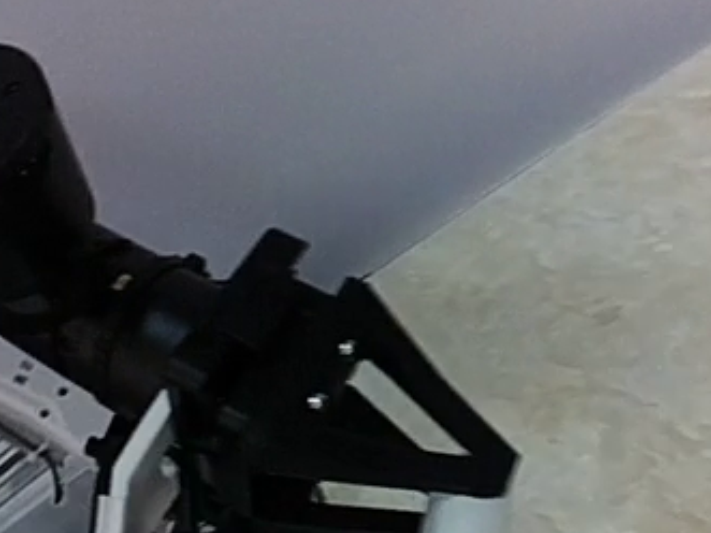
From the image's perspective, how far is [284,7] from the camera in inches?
20.89

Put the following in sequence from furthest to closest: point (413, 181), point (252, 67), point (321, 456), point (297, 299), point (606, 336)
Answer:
point (413, 181)
point (252, 67)
point (606, 336)
point (297, 299)
point (321, 456)

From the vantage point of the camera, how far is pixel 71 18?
0.497 m

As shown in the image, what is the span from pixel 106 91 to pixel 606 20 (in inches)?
16.63

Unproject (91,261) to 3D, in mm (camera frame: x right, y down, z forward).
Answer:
(-89, -2, 237)

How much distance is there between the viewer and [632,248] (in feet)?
1.585

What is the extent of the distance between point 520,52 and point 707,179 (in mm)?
200

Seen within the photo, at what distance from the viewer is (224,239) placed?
0.642m

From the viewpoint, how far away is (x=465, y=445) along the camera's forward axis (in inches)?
8.56

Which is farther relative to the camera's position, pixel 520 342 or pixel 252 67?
pixel 252 67

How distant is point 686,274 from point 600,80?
25.1cm

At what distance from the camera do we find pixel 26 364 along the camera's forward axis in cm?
42.4

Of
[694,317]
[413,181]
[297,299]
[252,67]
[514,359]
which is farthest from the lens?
[413,181]

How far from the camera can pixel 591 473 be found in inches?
15.83

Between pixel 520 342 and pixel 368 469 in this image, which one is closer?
pixel 368 469

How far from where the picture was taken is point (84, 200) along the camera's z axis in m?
0.228

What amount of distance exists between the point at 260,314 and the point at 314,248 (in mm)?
463

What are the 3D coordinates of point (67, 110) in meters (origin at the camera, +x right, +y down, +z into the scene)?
(-0.228, -0.119, 0.538)

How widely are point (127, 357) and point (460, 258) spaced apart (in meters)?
0.384

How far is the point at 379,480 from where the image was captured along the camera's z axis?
0.677 ft

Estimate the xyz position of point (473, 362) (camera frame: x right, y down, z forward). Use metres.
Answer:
(0.082, 0.067, 0.506)

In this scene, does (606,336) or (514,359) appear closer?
(606,336)

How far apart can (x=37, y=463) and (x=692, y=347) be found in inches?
26.94
